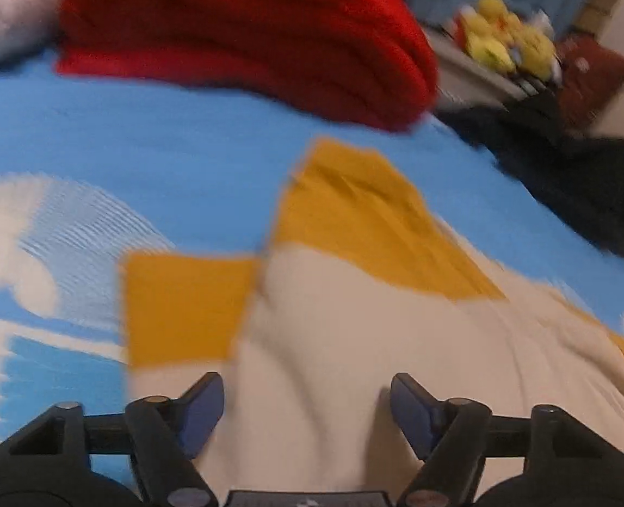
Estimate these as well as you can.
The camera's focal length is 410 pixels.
Pixel <111, 212> further away than pixel <115, 431>? Reply YES or NO.
YES
Depth reading at pixel <451, 85>? [millimetres]
1021mm or so.
Check the photo: how much farther is pixel <527, 131> than pixel <334, 112>? [millimetres]
The gap is 258mm.
Looking at this photo, what's the depth of pixel <548, 106>? [millimetres]
That's 864mm.
What's the distance from my viewpoint to pixel <69, 96>? [millimetres]
It's roughly 384mm from the lens.
Judging from the image, how far is pixel <69, 96> from pixel <115, 431>? [millimetres]
Around 447mm.
